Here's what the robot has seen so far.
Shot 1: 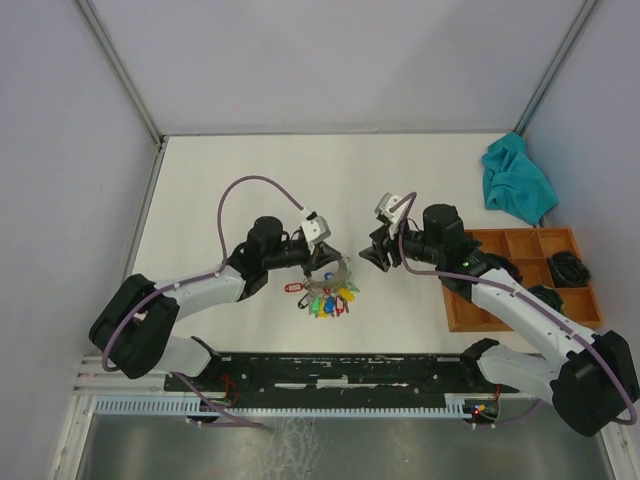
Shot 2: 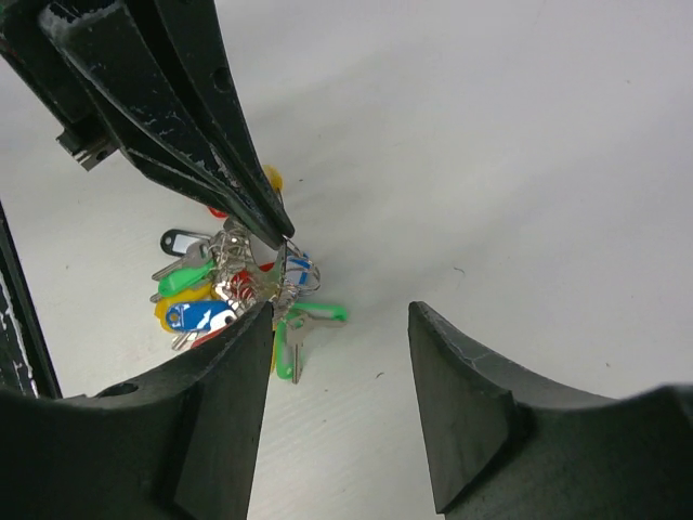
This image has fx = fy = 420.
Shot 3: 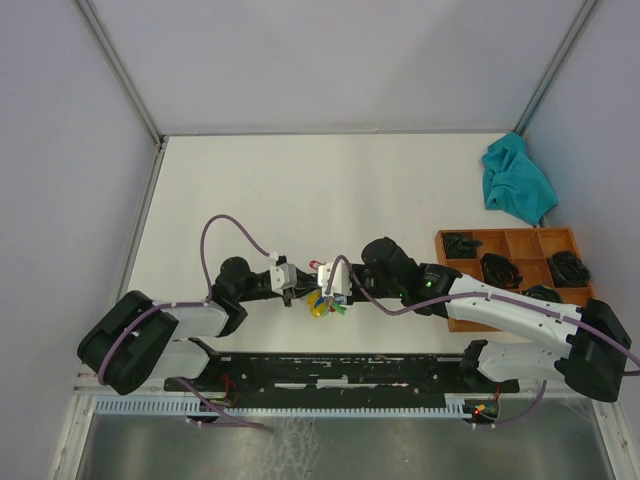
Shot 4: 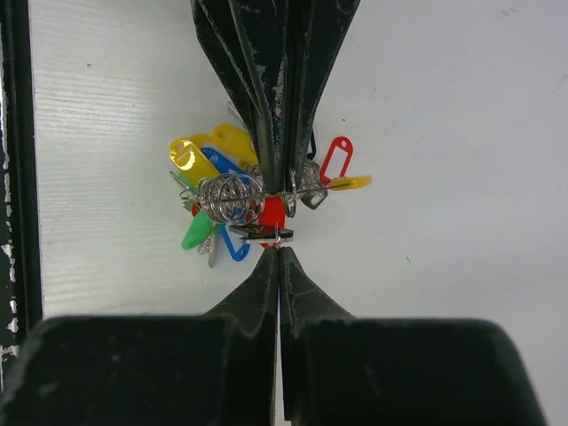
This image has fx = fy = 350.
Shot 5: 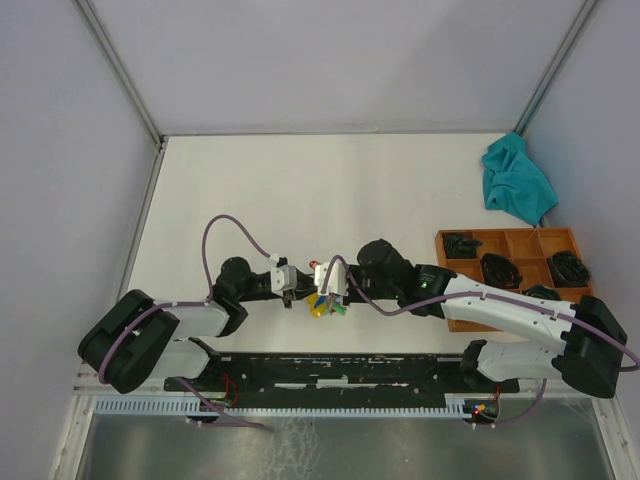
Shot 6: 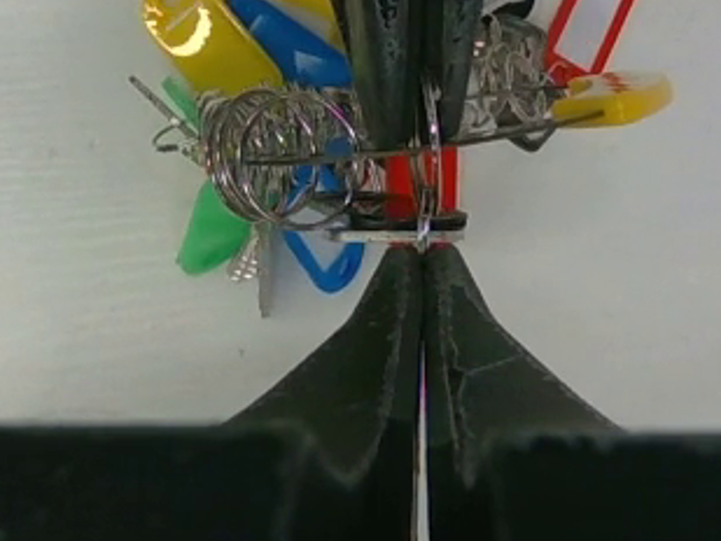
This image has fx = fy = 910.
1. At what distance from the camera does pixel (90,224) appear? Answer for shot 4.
About 0.237 metres.
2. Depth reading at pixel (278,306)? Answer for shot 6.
About 0.273 metres.
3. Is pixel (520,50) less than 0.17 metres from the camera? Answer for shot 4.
No.
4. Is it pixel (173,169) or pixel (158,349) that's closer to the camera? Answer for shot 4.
Pixel (158,349).
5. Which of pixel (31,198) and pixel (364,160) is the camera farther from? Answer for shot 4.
Pixel (364,160).
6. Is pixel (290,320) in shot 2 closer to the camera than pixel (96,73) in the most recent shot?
No.
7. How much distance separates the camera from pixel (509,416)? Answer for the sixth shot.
About 0.081 metres.
